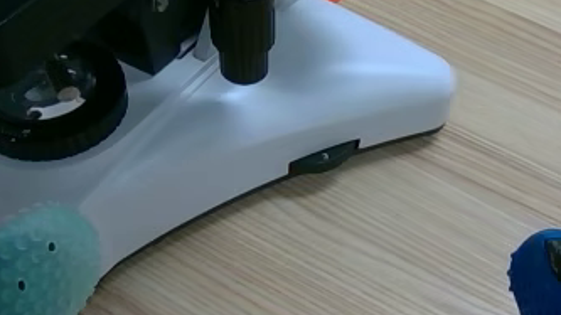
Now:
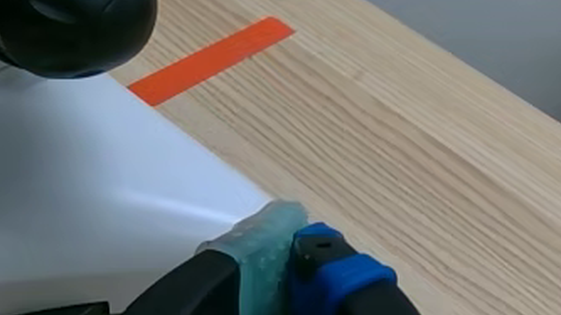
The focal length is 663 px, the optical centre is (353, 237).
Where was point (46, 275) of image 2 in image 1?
[333, 122]
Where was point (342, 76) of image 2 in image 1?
out of view
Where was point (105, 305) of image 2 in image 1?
[357, 142]
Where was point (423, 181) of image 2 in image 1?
[516, 42]
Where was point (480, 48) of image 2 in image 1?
out of view
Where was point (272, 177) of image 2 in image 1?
hidden
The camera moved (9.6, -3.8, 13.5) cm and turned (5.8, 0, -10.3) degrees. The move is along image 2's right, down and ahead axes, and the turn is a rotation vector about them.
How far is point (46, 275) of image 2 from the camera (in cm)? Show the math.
In image 1: (333, 122)
Lens distortion: small
With the camera's turn undone = (333, 122) rotated by (-5.8, 0, 10.3) degrees = (348, 188)
Parallax in x = 348 - 46 = 302 px
Pixels from centre = 348 - 353 = -5 px
Depth = (focal length × move right - pixels from centre × move ahead) / parallax = (663 × 9.6 - (-5) × 13.5) / 302 = (6364.8 - (-67.5)) / 302 = 6432.3 / 302 = 21.3 cm
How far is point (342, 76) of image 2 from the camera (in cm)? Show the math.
In image 1: out of view, so can't triangulate
Depth by eye ≈ 37.2 cm
